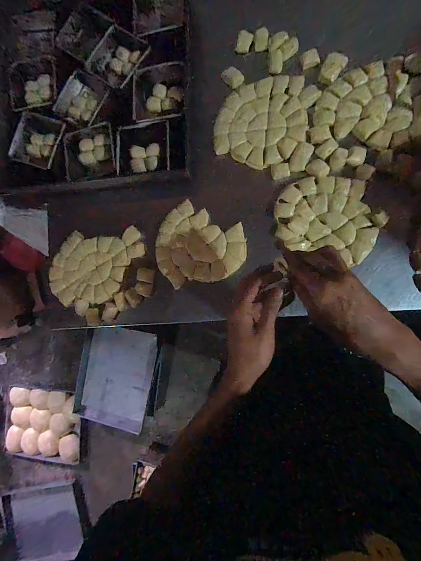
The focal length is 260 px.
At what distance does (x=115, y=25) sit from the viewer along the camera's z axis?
0.57m

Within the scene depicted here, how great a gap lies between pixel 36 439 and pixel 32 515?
0.38 metres

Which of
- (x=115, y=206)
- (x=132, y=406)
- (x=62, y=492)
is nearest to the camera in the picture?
(x=115, y=206)

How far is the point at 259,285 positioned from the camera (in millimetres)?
349

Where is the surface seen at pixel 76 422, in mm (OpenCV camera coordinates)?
(-766, 817, 1488)

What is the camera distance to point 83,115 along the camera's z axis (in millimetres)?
584

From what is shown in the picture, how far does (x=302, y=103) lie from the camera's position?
0.51 metres

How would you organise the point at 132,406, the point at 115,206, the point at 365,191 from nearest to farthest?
the point at 365,191
the point at 115,206
the point at 132,406

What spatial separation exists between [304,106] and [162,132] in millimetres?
291

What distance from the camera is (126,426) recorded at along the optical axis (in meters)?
1.33

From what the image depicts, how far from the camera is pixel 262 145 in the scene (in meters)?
0.53

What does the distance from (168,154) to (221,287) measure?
295 mm

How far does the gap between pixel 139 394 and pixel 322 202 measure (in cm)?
125.4

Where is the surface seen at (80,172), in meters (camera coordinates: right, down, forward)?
(-0.290, -0.242, 0.581)

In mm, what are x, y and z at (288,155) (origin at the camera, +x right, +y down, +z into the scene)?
(156, -249, 518)

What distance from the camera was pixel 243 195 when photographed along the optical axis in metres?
0.54

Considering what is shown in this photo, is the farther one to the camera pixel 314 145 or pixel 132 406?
pixel 132 406

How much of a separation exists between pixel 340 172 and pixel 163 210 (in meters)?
0.36

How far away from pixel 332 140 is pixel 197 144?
26.7 centimetres

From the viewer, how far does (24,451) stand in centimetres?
155.0

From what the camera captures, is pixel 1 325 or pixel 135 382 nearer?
pixel 135 382

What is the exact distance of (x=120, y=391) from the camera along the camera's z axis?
4.540 feet

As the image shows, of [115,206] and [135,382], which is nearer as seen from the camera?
[115,206]
